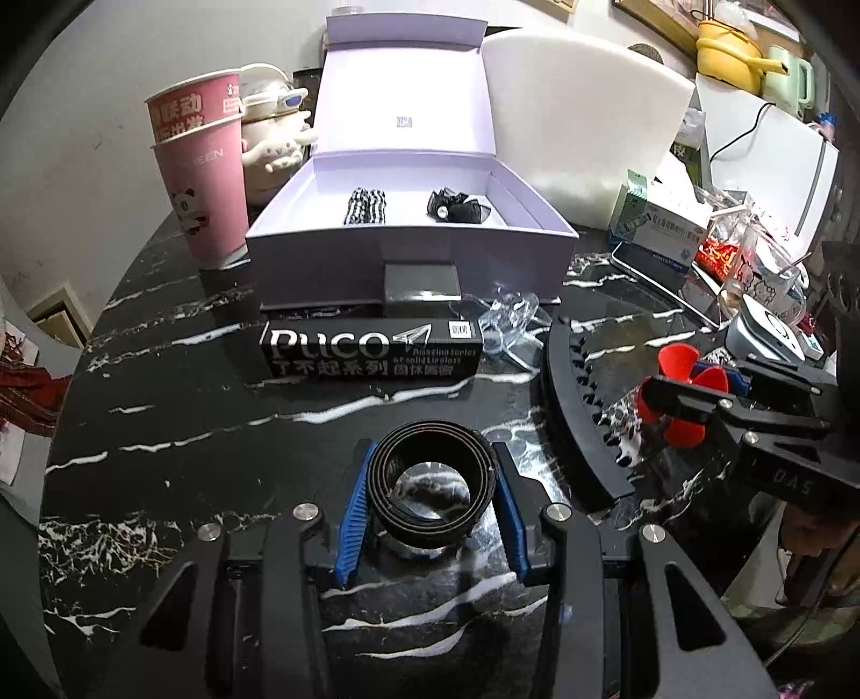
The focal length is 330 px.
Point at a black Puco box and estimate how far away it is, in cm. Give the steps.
Location: (327, 348)
Edge pixels: (371, 318), (371, 376)
Size in pixels = 376 − 318 = 58 px
Actual size ≈ 3.1 cm
Depth = focal length × actual size ÷ size in pixels = 330 × 3.1 ÷ 58 = 17.6 cm
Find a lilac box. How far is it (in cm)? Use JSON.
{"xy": [404, 132], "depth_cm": 32.3}
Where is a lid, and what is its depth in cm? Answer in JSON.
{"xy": [404, 81], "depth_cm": 31.3}
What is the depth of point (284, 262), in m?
0.190
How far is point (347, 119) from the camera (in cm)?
31.3
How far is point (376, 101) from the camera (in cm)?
31.3
